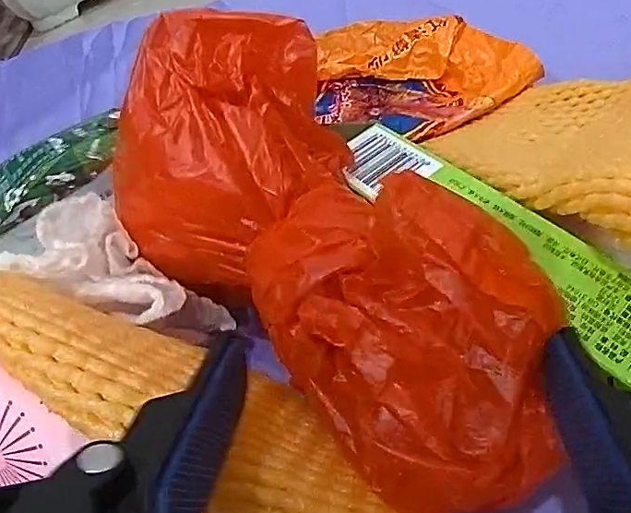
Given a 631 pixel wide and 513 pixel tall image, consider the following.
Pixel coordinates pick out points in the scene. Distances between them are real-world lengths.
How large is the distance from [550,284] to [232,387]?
68mm

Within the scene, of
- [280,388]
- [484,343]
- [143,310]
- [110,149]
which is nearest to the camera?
[484,343]

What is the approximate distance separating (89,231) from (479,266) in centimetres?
11.1

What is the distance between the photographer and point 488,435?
0.10 m

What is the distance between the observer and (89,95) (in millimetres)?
346

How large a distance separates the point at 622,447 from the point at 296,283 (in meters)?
0.08

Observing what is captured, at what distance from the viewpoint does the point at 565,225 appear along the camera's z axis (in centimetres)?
14.7

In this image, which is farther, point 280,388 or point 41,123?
point 41,123

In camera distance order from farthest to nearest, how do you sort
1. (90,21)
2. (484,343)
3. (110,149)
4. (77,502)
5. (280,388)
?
(90,21) > (110,149) > (280,388) > (484,343) > (77,502)

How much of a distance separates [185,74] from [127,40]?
0.883ft

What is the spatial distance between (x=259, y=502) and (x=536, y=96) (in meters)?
0.18

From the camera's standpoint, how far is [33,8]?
0.55 metres

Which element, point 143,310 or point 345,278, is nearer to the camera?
point 345,278

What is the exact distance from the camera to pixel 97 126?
219mm

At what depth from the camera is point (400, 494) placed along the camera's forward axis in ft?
0.35

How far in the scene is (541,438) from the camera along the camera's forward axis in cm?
10.6

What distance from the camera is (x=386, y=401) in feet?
0.36

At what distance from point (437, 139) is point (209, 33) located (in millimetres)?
107

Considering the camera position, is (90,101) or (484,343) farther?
(90,101)

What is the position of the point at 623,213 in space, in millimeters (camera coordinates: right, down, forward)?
(72, -9, 120)

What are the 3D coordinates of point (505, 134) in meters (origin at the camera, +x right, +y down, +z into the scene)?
(0.068, -0.044, 0.196)

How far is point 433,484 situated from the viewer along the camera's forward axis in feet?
0.34

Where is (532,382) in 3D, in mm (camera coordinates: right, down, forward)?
(42, 26, 105)
